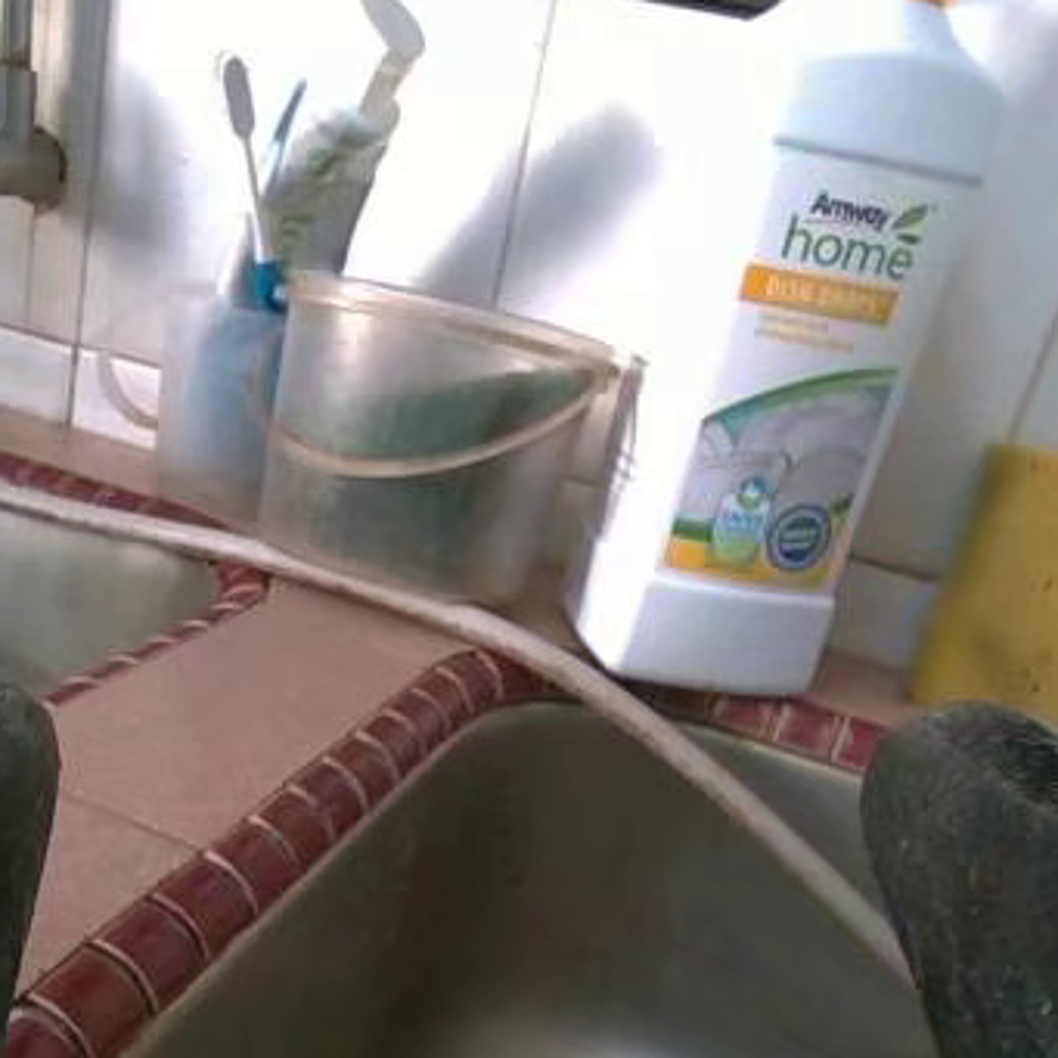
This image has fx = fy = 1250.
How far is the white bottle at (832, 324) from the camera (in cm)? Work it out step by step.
True size ≈ 6.9 cm
Edge pixels: (691, 279), (916, 351)
Size in the image = √((916 − 691)² + (351 − 279)²) = 236 px
Depth = focal length × true size ÷ size in the image = 1250 × 6.9 ÷ 236 = 36.5 cm
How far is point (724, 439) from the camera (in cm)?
37.0
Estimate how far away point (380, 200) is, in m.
0.50
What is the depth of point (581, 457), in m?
0.42
